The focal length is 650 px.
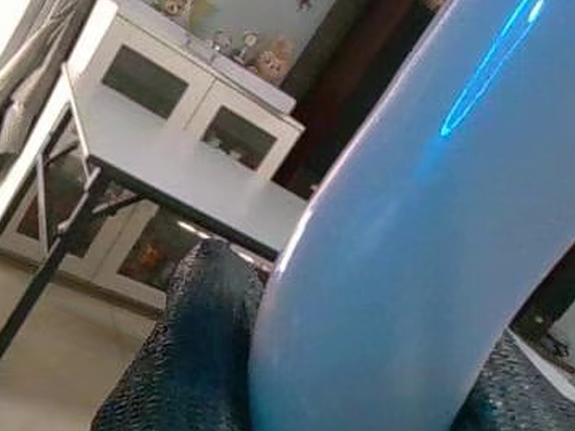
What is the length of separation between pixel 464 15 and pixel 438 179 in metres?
0.017

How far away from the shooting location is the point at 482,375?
0.063 meters

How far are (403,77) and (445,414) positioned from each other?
1.31 inches

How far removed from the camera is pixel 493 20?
62 millimetres

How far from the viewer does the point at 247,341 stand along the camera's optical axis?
2.75 inches

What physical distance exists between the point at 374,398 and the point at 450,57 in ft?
0.109

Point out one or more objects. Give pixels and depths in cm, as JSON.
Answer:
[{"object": "blue handle", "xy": [467, 262], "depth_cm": 6.1}]

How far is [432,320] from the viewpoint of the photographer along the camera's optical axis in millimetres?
61

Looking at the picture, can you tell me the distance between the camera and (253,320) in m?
0.072

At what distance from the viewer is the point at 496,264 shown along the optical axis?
6.2 centimetres

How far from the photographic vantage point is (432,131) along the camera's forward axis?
0.062 m

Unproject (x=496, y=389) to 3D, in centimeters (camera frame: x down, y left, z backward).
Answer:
(1.6, -2.0, -6.2)

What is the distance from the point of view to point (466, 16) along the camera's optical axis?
0.064 meters

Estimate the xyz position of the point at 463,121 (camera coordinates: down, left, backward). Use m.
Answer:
(-0.009, -0.016, -0.061)
